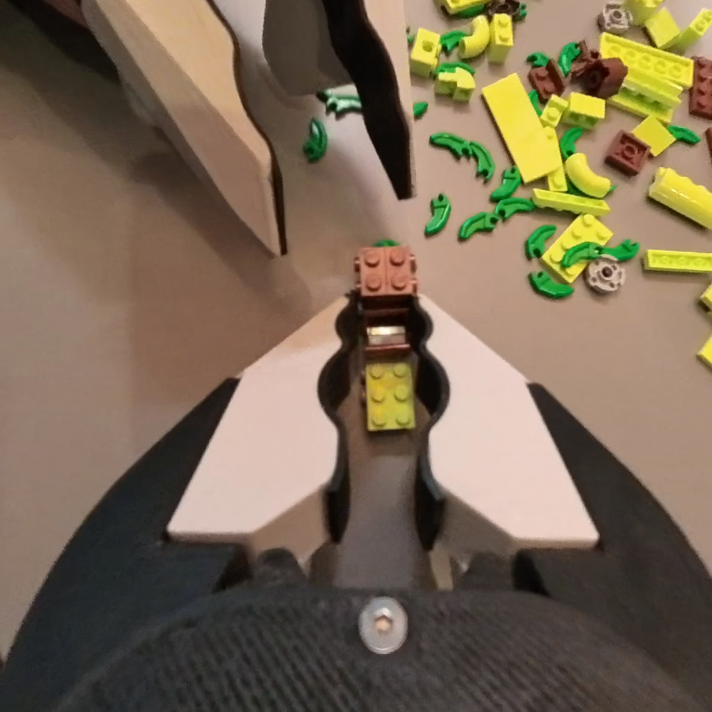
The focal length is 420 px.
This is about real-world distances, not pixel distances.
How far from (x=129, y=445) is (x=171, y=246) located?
0.072 metres

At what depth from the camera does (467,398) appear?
0.289ft

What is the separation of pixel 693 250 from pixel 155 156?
0.756ft

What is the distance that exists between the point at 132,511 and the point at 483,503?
2.20 inches

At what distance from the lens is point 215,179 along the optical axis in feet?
0.335

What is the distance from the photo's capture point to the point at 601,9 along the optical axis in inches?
7.59

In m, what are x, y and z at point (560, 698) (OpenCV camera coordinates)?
(0.022, 0.036, 0.045)

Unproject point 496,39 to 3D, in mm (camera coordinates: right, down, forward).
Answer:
(63, -140, 174)

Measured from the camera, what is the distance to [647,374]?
16.2cm

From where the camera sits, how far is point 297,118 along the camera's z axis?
0.173 m

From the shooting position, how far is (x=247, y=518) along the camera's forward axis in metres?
0.068

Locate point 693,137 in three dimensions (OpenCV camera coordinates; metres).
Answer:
(0.160, -0.103, 0.180)

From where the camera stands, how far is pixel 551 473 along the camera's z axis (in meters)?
0.072

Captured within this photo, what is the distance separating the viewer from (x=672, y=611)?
2.10 inches

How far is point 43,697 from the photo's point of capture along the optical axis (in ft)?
0.170
